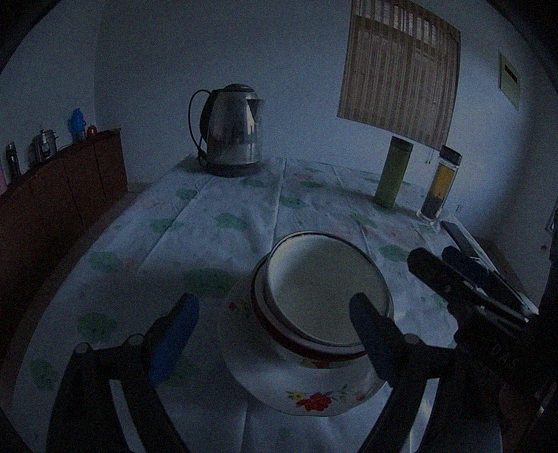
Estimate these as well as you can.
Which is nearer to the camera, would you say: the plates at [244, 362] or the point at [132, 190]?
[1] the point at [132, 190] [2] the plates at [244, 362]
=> [2]
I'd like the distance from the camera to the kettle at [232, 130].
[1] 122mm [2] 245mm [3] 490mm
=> [3]
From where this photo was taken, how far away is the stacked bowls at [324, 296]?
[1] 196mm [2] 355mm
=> [1]
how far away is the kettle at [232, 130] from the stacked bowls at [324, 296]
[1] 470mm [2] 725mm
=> [1]
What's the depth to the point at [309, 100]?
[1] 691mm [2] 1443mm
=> [2]
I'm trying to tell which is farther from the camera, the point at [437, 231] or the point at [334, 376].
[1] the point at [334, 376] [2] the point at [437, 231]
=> [2]
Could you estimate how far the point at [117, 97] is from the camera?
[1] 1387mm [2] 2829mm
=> [1]
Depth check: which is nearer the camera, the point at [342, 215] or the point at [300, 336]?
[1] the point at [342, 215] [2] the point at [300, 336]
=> [2]
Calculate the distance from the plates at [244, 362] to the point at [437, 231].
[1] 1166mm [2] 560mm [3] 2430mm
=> [2]
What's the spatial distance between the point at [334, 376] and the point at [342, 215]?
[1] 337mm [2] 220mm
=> [1]
